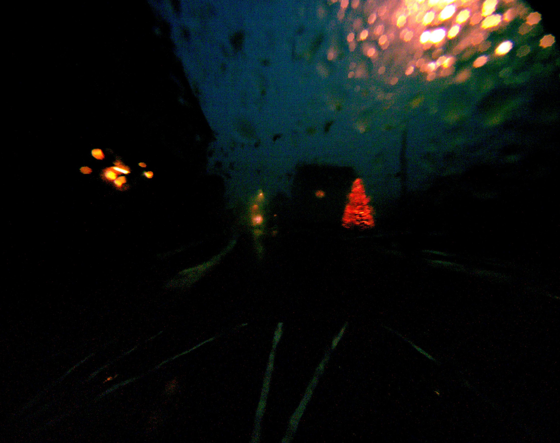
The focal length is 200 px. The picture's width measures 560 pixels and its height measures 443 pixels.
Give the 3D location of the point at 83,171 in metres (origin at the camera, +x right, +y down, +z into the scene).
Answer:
(-5.33, -1.39, 5.31)

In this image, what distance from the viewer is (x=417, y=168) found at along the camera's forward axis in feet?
4.03

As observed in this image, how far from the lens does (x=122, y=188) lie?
6.60 m

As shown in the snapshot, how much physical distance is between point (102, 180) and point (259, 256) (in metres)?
6.14

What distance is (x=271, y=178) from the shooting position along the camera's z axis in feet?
45.5

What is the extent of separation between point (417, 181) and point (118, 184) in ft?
26.6

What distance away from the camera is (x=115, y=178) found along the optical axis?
6.31 m

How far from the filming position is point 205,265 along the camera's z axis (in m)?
7.03

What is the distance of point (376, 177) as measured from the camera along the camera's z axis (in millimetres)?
1360

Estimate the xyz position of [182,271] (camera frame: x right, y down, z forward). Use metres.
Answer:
(-3.12, 1.50, 6.21)

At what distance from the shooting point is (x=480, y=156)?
9540 mm

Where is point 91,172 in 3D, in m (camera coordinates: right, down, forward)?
(-5.21, -1.39, 5.38)

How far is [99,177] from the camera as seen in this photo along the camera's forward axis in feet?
18.6

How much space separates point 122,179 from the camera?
662 cm
